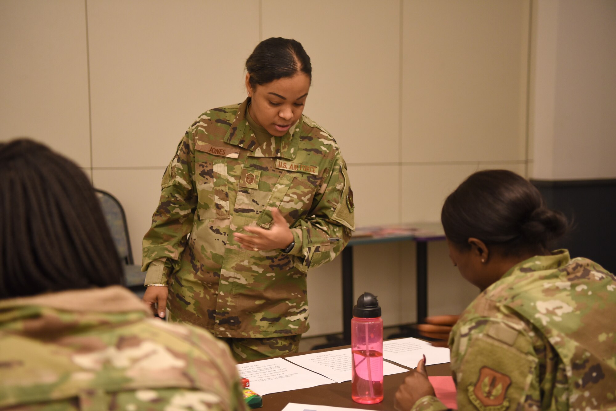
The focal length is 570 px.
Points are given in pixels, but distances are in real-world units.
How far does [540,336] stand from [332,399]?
52cm

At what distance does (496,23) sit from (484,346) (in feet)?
13.4

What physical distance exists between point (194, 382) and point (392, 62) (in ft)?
12.9

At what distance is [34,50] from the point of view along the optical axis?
340 centimetres

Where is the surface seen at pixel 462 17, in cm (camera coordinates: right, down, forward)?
(121, -147, 446)

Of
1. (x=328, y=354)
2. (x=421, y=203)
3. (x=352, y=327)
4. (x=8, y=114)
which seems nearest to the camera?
(x=352, y=327)

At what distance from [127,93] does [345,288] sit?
189 cm

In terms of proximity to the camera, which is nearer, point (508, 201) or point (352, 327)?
point (508, 201)

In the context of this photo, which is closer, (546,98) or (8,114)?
(8,114)

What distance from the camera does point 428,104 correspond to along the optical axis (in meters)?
4.43

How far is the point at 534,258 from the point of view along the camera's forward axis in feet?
3.80

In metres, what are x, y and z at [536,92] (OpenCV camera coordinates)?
(1.86, -0.92, 4.63)

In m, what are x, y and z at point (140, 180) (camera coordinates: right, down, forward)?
(-1.10, -0.16, 3.72)

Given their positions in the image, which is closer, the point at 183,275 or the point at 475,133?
the point at 183,275

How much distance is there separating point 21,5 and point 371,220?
270 centimetres

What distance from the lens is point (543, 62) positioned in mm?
4570

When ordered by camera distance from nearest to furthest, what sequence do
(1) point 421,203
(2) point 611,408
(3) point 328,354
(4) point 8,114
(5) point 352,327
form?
(2) point 611,408 < (5) point 352,327 < (3) point 328,354 < (4) point 8,114 < (1) point 421,203

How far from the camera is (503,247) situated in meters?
1.20

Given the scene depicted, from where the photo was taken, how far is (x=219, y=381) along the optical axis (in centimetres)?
69

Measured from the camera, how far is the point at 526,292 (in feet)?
3.57

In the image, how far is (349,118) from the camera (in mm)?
4172

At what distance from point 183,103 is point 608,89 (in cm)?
337

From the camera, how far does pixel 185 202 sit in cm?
192
